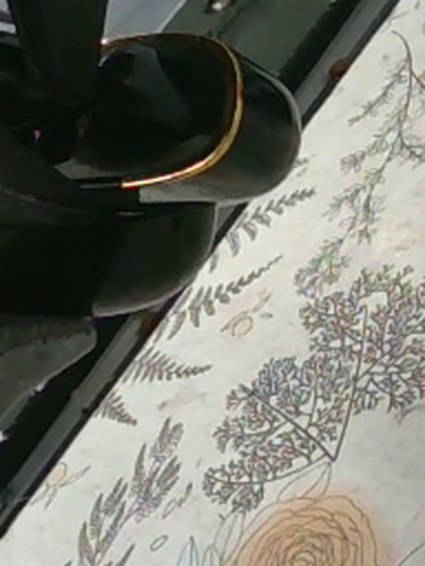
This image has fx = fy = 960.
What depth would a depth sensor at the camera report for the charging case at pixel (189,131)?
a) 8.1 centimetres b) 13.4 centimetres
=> b)
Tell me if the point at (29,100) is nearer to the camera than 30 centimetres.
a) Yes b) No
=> a)
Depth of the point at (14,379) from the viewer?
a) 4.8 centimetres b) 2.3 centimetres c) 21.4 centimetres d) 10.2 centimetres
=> d)
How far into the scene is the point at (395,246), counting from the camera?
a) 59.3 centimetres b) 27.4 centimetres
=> b)
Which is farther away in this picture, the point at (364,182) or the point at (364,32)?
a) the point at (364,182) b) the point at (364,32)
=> b)
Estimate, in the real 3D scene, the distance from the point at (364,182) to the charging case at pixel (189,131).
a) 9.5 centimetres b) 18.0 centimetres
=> b)
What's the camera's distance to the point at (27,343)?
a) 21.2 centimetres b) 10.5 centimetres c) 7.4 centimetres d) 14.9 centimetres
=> b)
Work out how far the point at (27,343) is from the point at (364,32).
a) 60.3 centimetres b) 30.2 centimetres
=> b)
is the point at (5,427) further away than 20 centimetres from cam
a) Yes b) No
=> a)
